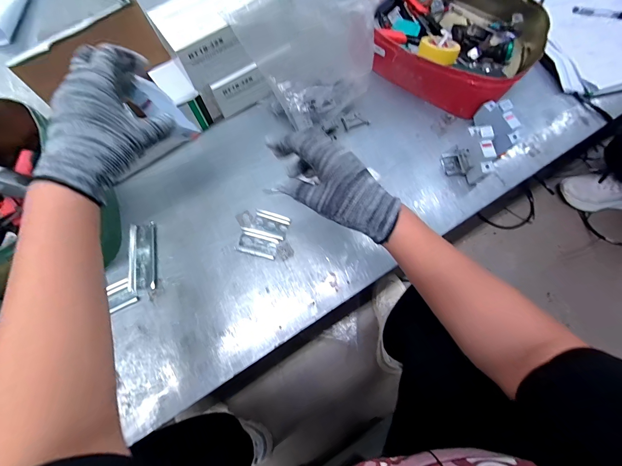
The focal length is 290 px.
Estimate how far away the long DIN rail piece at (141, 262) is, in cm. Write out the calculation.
Edge pixels: (142, 224), (142, 290)
Physical span ≈ 9.9 cm
Apparent span = 290 - 224 = 66 px
Distance = focal length · physical span / apparent span = 290 · 9.9 / 66 = 43.5 cm
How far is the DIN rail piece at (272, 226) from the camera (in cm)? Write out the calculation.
Edge pixels: (253, 217), (288, 229)
Physical span ≈ 5.5 cm
Apparent span = √((288 - 253)² + (229 - 217)²) = 37 px
Distance = focal length · physical span / apparent span = 290 · 5.5 / 37 = 43.1 cm
